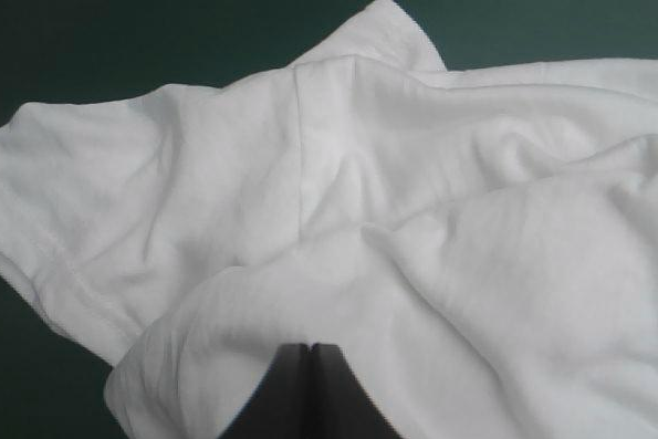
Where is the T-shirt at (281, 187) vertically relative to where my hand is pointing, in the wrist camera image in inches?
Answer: Moving 0.9 in up aligns it.
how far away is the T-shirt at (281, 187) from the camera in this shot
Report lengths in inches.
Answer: The depth is 7.7 in.
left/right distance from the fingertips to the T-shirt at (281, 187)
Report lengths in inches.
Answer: Roughly 0.4 in to the left for the T-shirt at (281, 187).
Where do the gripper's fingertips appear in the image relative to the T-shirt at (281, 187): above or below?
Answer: The gripper's fingertips appear below the T-shirt at (281, 187) in the image.
